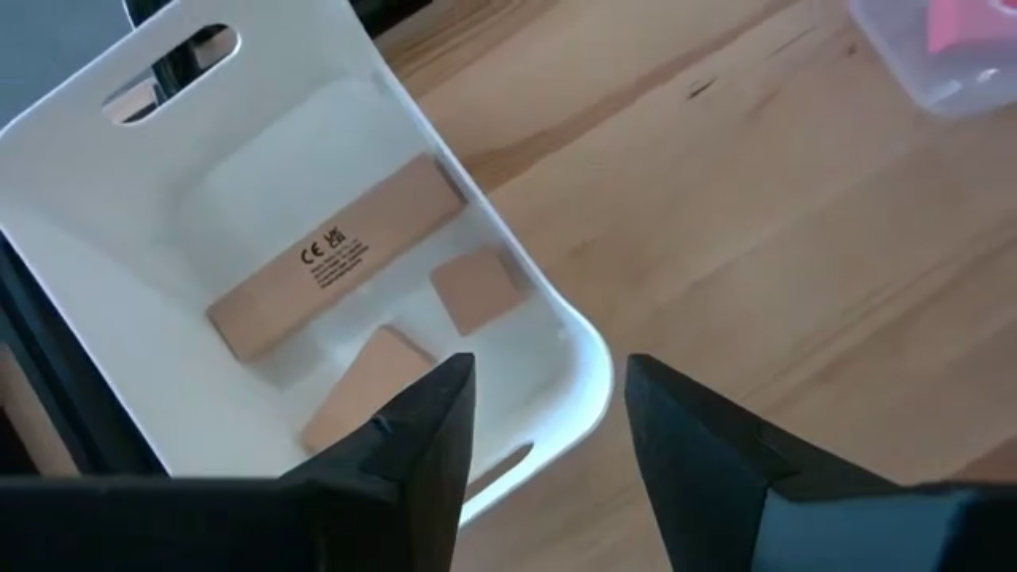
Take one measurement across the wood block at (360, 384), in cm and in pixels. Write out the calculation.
Physical size ≈ 6.5 cm
Edge pixels: (302, 431), (412, 343)
Apparent size = √((412 - 302)² + (431 - 343)²) = 141 px
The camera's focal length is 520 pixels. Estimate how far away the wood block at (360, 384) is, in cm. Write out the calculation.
Depth = focal length · physical size / apparent size = 520 · 6.5 / 141 = 24.0 cm
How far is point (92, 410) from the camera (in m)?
0.232
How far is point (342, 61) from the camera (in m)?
0.232
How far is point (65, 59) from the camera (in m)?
0.251
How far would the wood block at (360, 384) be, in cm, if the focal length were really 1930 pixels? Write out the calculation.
Depth = focal length · physical size / apparent size = 1930 · 6.5 / 141 = 89.0 cm
